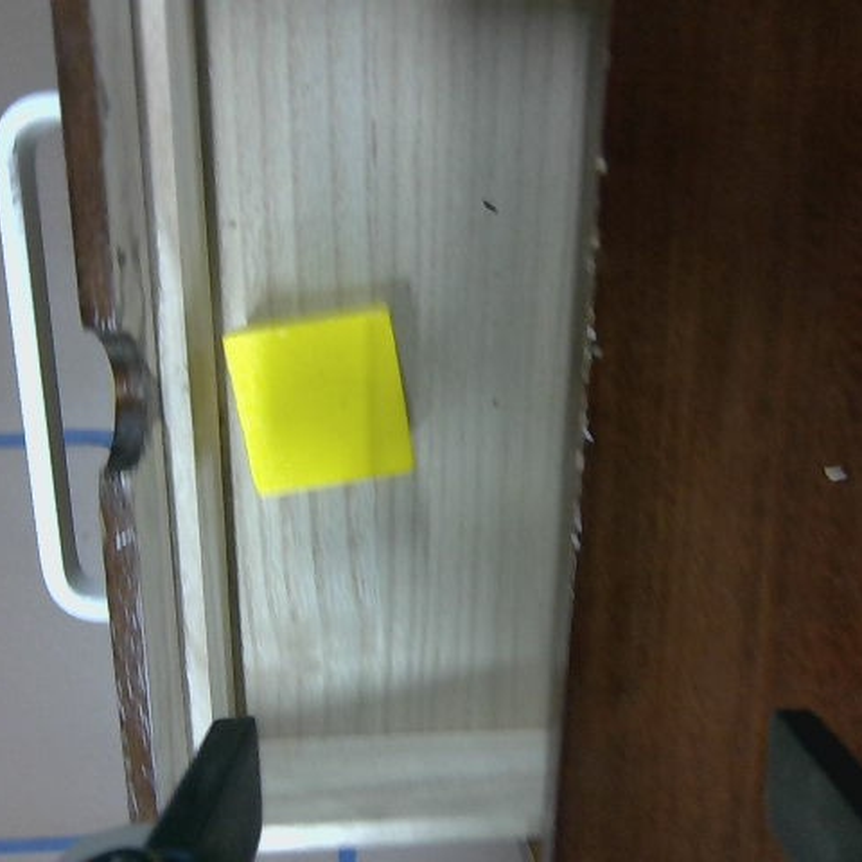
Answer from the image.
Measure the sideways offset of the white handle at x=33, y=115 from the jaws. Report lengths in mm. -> left 130 millimeters
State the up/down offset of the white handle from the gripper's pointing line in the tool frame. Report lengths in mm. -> up 139 millimeters
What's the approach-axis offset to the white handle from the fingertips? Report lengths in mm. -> 92 millimeters
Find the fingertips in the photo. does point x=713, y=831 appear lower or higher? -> lower
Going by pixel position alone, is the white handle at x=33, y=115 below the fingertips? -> no
